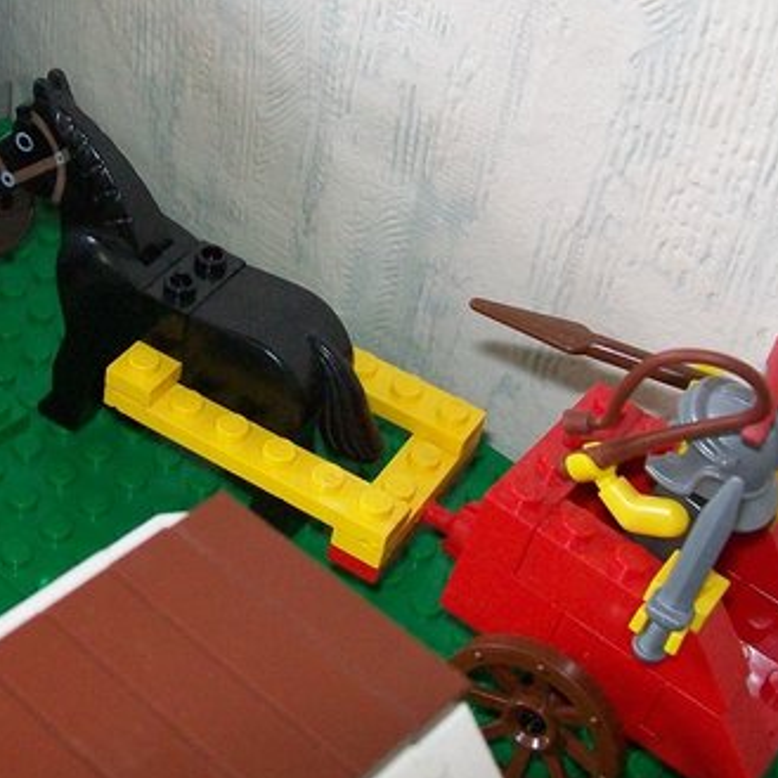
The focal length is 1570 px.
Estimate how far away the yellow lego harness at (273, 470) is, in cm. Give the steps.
Edge pixels: (133, 345), (410, 534)
Real size ≈ 5.1 cm
Size in the image = √((410 − 133)² + (534 − 345)²) = 335 px
Distance from the camera = focal length × real size / size in the image = 1570 × 5.1 / 335 = 23.9 cm
